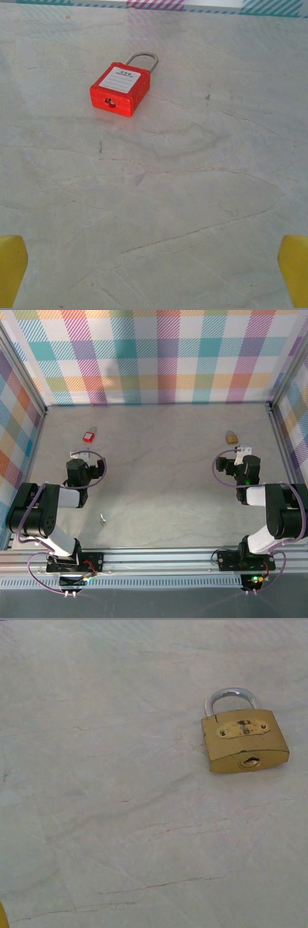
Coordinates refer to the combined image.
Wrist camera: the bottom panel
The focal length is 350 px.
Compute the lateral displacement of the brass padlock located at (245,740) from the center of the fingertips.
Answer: Close to 4.3cm to the right.
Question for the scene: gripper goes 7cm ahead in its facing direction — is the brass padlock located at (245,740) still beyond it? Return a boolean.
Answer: true
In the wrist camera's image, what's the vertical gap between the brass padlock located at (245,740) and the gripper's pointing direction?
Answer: Shift 0.5cm up to line up.
